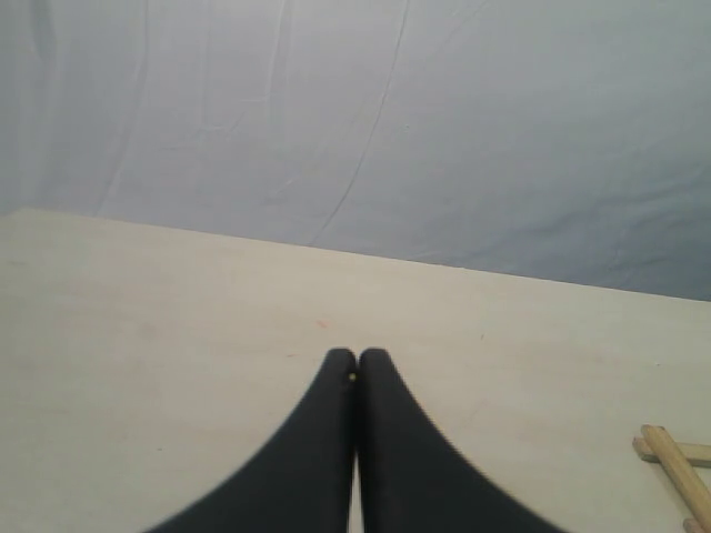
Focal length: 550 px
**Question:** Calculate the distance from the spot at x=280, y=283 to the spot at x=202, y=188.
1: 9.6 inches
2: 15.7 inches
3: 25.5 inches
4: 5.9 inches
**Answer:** 1

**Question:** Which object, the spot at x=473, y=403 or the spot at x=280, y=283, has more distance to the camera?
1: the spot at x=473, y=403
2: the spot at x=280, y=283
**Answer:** 2

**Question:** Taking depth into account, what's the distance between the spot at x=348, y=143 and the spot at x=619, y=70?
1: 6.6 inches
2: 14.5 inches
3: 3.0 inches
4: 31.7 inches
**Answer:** 2

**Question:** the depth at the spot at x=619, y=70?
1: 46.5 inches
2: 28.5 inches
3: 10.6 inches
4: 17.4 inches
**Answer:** 2

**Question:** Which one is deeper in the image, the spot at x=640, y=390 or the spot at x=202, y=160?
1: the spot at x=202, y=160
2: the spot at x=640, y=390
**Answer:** 1

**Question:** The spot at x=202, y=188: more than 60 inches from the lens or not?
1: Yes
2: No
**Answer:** 2

